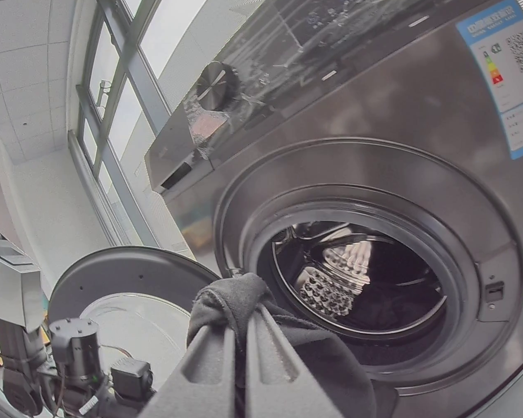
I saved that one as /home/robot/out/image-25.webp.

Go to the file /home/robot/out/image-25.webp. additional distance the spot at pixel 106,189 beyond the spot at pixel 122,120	119.2 centimeters
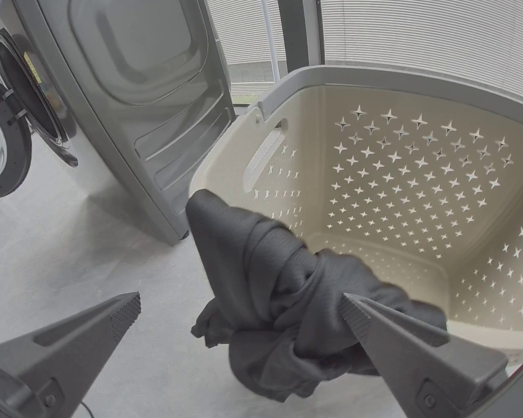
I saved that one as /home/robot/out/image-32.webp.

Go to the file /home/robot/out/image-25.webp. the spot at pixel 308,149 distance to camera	21.1 centimeters
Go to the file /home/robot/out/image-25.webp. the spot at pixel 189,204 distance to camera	37.6 centimeters
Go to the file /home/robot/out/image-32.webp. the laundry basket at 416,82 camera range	19.9 centimeters
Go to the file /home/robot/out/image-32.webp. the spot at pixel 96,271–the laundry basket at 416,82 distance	78.7 centimeters
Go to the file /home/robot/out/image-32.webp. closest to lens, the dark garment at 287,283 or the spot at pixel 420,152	The dark garment at 287,283
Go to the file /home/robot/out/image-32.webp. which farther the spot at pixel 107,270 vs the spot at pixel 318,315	The spot at pixel 107,270
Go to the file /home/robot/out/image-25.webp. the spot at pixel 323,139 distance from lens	19.7 centimeters
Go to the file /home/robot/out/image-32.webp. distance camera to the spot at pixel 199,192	11.7 centimeters
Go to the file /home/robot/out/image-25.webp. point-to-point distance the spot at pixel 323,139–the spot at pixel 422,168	9.4 centimeters
